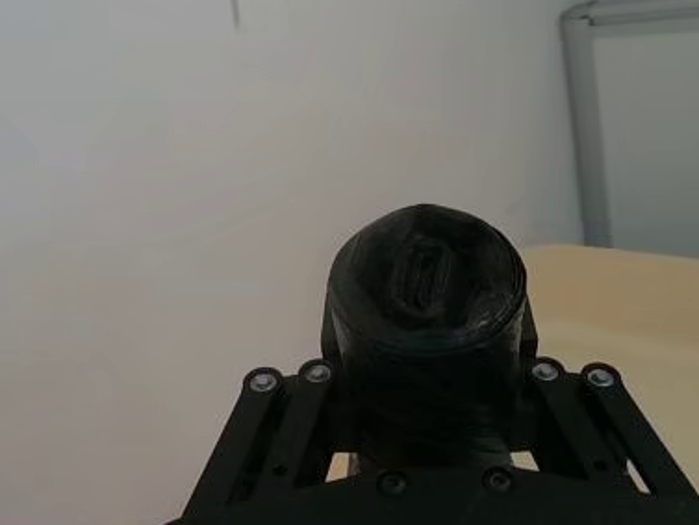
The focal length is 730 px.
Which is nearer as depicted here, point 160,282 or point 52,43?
point 52,43

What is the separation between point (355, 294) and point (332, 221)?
36.1 cm

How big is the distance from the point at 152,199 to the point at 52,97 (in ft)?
0.25

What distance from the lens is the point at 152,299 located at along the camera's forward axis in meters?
0.42

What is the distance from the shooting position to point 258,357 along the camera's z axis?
1.617 feet

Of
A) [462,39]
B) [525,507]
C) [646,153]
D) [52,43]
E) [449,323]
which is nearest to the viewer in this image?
[525,507]

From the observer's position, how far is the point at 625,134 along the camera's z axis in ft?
2.31

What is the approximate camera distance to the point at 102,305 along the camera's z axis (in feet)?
1.32

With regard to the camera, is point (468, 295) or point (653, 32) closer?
point (468, 295)

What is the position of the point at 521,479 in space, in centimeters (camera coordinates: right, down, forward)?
(2.8, 3.6, 11.8)

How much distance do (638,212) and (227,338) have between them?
0.47 meters

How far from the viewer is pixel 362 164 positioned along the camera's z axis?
519mm

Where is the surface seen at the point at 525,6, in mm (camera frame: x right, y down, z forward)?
(156, -226, 630)

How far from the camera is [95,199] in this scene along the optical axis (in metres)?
0.38

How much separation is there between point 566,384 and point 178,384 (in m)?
0.34

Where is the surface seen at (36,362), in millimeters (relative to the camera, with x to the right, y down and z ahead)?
(-159, 51, 383)

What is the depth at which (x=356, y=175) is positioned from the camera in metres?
0.52

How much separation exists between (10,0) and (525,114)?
1.509 feet

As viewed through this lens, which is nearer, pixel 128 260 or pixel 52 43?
pixel 52 43

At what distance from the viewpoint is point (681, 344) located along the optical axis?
1.864 feet

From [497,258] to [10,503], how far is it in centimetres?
33.9

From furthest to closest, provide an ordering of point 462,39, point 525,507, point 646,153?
point 646,153
point 462,39
point 525,507

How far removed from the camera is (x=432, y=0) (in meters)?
0.54
